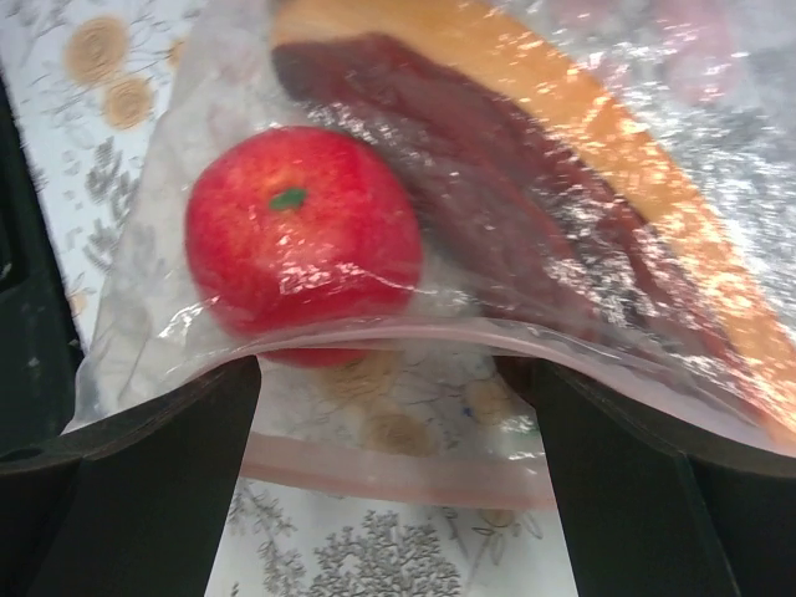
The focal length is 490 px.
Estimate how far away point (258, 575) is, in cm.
19.0
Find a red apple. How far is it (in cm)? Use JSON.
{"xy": [302, 233], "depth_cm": 14.3}
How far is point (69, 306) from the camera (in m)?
0.233
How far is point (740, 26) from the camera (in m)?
0.188
